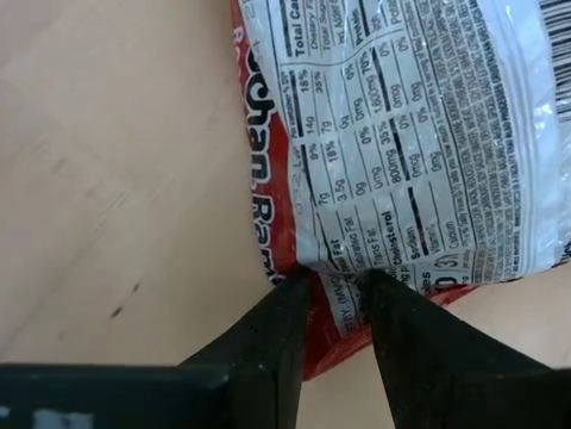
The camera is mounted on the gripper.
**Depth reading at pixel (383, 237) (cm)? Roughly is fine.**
9 centimeters

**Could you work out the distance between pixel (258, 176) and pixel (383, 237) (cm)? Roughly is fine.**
4 centimeters

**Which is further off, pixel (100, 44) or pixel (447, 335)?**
Pixel (100, 44)

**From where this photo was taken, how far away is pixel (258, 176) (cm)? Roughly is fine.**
10 centimeters

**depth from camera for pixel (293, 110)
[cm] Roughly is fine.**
10 centimeters

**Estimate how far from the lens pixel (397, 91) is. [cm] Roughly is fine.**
9 centimeters

